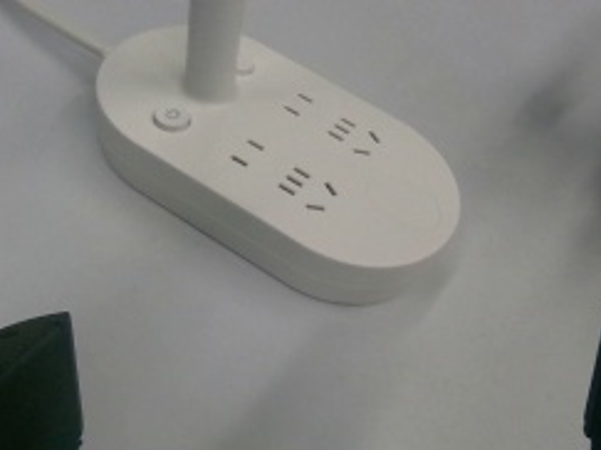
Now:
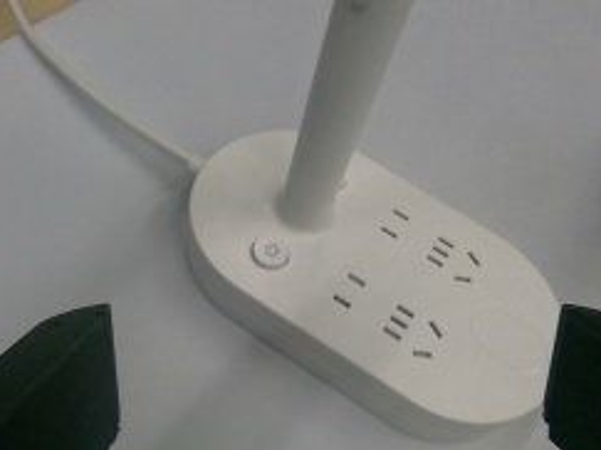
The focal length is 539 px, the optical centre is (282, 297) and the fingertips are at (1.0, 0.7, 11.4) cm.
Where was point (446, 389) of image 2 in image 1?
[338, 236]
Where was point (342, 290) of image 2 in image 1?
[240, 152]
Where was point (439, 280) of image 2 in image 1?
[338, 151]
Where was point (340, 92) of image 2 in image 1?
out of view
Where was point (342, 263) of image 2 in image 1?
[242, 130]
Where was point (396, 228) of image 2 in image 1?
[299, 108]
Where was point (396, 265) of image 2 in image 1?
[296, 136]
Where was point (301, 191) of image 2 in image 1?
[199, 60]
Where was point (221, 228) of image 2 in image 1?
[124, 95]
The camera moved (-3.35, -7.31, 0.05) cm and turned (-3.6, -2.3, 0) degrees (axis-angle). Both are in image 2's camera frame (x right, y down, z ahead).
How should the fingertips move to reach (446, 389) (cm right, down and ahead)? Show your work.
Match in image 1: (338, 236)
Lens distortion: small
With the camera's turn undone = (338, 236) rotated by (3.6, 2.3, 0) degrees = (361, 201)
Shift in y = 201 - 389 = -188 px
Pixels from centre = 201 - 297 = -96 px
Depth = (focal length * move down - pixels from centre * move ahead) / shift = (539 * (-7.31) - (-96) * 0.05) / (-188) = (-3940.09 - (-4.8)) / (-188) = -3935.29 / (-188) = 20.9 cm
Right of the camera = (x - centre x) * depth / focal length = (446 - 282) * 20.9 / 539 = 6.4 cm
Down from the camera = (y - centre y) * depth / focal length = (389 - 297) * 20.9 / 539 = 3.6 cm
Offset = (right, down, depth) - fingertips = (6.4, 3.6, 20.9) - (1.0, 0.7, 11.4) = (5.4, 2.9, 9.5) cm
Between the fingers? no
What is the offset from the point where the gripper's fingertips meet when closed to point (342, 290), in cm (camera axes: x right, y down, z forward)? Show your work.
Match in image 1: (240, 152)
Lens distortion: small
With the camera's turn undone = (240, 152) rotated by (3.6, 2.3, 0) degrees = (261, 115)
Shift in y = 115 - 290 = -175 px
Pixels from centre = 115 - 297 = -182 px
Depth = (focal length * move down - pixels from centre * move ahead) / shift = (539 * (-7.31) - (-182) * 0.05) / (-175) = (-3940.09 - (-9.1)) / (-175) = -3930.99 / (-175) = 22.5 cm
Right of the camera = (x - centre x) * depth / focal length = (342 - 282) * 22.5 / 539 = 2.5 cm
Down from the camera = (y - centre y) * depth / focal length = (290 - 297) * 22.5 / 539 = -0.3 cm
Offset = (right, down, depth) - fingertips = (2.5, -0.3, 22.5) - (1.0, 0.7, 11.4) = (1.5, -1.0, 11.1) cm
Between the fingers? no
